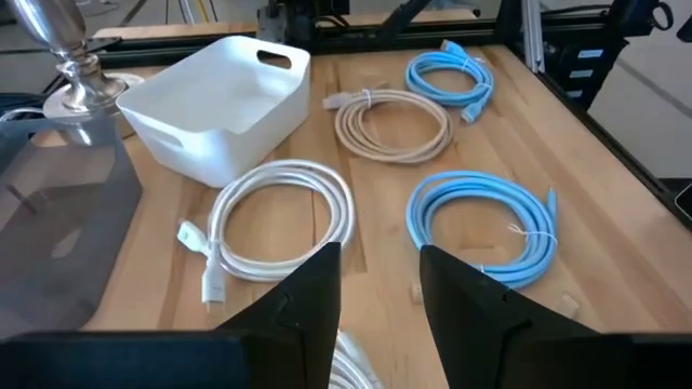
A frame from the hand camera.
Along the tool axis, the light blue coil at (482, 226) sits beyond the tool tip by 22 centimetres.
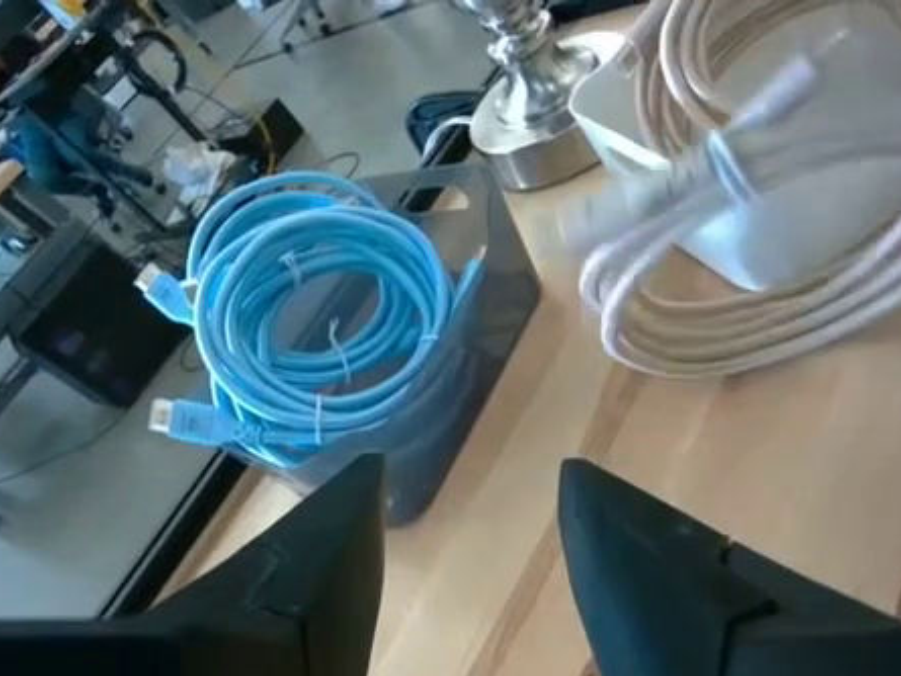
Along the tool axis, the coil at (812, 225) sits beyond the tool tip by 18 centimetres.
